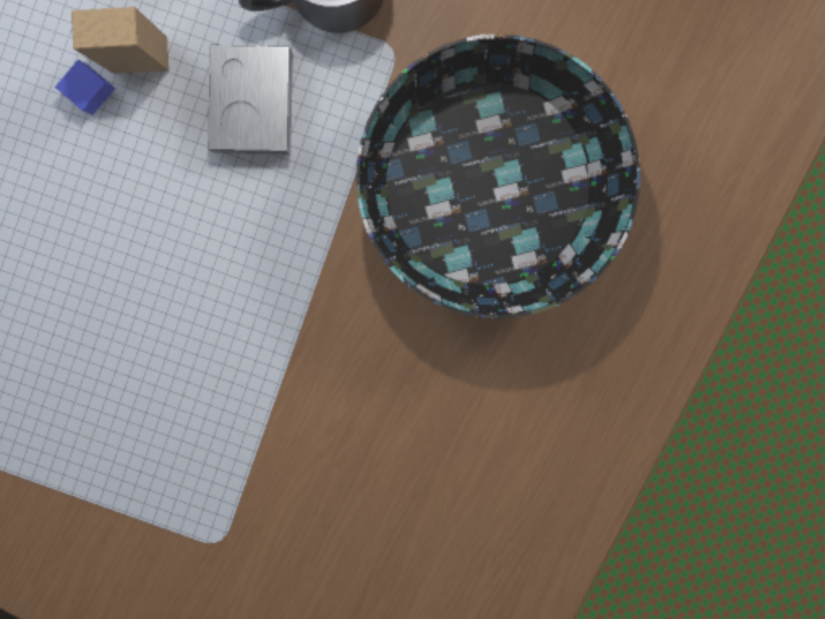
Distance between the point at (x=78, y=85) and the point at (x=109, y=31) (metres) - 0.087 meters
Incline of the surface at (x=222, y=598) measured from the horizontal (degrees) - 0 degrees
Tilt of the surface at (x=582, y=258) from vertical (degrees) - 14 degrees
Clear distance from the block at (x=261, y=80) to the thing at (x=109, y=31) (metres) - 0.035 meters
